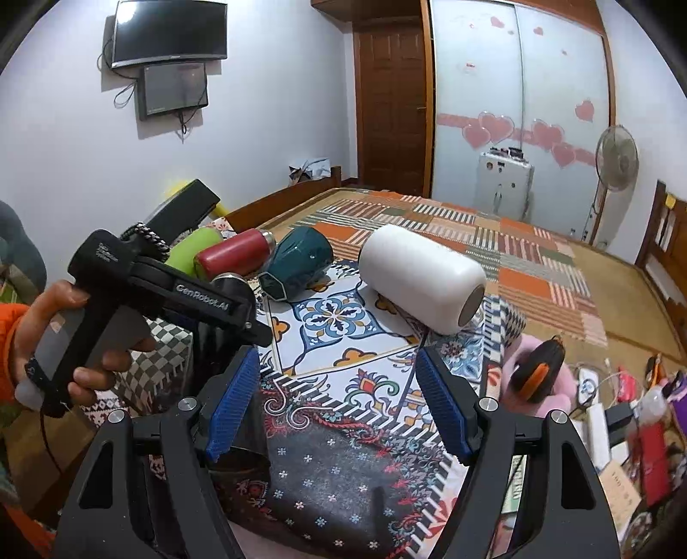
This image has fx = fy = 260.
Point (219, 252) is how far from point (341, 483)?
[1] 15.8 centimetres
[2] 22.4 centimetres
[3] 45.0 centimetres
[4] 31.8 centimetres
4
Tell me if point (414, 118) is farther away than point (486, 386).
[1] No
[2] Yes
2
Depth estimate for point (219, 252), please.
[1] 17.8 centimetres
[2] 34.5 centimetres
2
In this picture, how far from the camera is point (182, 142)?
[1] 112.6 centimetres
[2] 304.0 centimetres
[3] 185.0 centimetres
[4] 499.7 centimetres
1
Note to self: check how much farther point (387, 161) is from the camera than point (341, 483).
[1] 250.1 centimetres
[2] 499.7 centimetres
1
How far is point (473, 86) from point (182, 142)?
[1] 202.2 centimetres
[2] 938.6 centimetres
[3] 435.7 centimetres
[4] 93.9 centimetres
1
